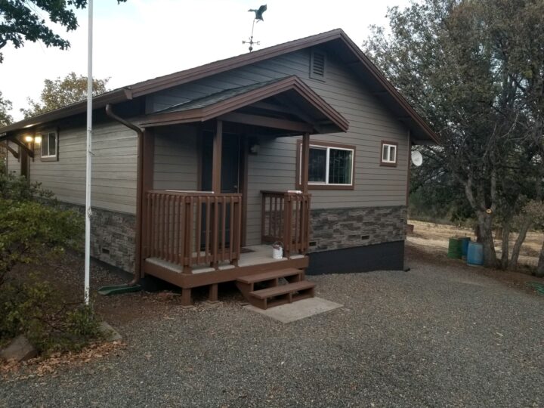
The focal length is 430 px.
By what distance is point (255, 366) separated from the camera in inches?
151

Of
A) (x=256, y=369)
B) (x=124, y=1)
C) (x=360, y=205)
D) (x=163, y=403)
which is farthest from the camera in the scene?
(x=360, y=205)

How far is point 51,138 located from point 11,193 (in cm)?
385

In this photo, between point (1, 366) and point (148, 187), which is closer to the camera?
point (1, 366)

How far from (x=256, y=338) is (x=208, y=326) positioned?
0.62 m

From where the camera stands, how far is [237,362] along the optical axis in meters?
3.92

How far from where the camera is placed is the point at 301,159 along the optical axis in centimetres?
828

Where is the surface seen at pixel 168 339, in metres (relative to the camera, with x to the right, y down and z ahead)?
(-1.06, 1.39, 4.37)

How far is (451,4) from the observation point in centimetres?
1129

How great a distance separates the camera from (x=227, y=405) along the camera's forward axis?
10.4 feet

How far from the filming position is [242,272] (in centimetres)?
593

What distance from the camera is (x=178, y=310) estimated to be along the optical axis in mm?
5324

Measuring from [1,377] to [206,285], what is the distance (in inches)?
103

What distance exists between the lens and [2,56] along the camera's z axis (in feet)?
35.8

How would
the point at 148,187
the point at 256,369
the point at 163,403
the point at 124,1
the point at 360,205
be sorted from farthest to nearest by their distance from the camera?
the point at 360,205 > the point at 124,1 > the point at 148,187 > the point at 256,369 > the point at 163,403

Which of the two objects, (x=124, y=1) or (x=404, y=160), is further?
(x=404, y=160)

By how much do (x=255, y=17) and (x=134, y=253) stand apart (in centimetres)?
649

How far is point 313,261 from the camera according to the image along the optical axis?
8.62 metres

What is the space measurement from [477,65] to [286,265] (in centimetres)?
758

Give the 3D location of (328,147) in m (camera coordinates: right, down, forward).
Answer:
(1.15, -1.15, 8.71)

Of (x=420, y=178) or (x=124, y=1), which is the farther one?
(x=420, y=178)

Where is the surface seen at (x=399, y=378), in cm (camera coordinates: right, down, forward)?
(114, 155, 380)

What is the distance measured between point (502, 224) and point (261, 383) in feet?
41.5
